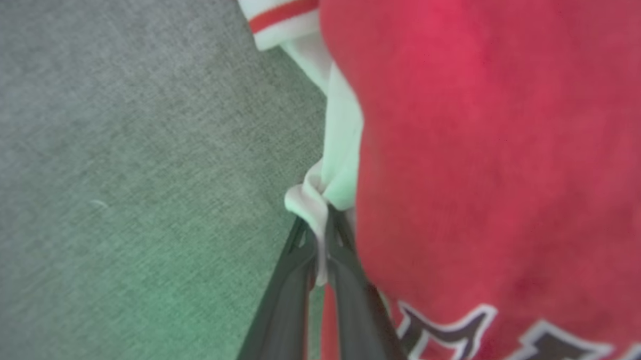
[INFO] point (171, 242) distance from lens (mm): 90
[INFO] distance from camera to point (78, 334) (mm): 91
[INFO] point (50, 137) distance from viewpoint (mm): 75
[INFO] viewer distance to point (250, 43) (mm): 79
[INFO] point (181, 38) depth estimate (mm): 75
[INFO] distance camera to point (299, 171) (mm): 91
